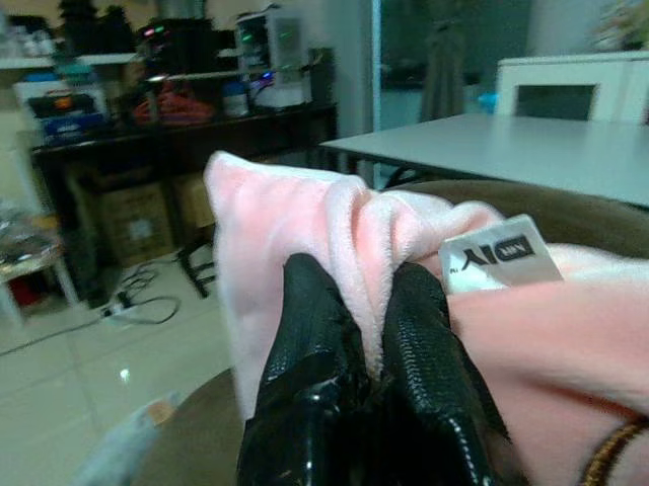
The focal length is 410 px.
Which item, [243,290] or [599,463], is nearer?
[599,463]

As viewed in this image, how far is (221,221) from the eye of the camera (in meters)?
0.143

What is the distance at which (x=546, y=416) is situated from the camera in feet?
0.238

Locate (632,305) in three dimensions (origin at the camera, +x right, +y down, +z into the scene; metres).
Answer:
(0.056, 0.012, 0.074)

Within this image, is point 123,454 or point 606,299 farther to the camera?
point 123,454

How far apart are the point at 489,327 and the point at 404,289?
26 millimetres

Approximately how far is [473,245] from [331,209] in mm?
34

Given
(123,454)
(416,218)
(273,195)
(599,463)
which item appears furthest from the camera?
(123,454)

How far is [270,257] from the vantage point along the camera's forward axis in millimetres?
113

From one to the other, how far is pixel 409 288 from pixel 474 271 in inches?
1.11

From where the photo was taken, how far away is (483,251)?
0.312ft

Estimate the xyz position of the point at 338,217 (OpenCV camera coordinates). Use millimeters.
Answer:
(3, -5, 89)

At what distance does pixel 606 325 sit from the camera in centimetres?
7.3

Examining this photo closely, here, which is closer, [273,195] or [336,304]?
[336,304]

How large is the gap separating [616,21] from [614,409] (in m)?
1.651

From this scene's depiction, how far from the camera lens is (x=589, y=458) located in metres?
0.067

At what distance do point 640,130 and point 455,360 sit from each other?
1.186m

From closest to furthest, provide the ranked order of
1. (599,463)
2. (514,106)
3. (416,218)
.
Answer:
(599,463) → (416,218) → (514,106)

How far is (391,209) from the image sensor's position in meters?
0.092

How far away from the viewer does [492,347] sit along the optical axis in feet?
0.275

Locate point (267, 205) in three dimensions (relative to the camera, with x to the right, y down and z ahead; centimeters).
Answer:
(-1.7, -1.1, 12.4)

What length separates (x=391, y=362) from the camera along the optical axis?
64 mm

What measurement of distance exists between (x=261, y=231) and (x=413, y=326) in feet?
0.215
